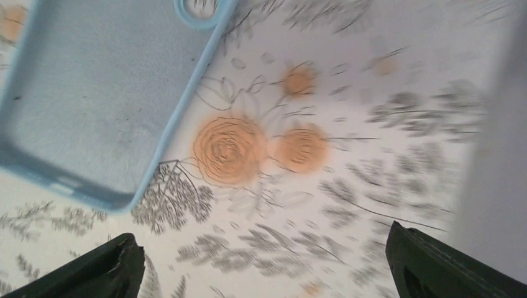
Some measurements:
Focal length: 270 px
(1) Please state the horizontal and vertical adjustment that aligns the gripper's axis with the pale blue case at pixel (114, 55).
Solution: left by 8.3 cm and up by 5.7 cm
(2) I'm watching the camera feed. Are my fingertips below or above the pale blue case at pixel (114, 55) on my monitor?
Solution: below
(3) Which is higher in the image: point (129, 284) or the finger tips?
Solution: the finger tips
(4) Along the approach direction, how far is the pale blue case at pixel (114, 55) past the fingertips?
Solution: 7.3 cm
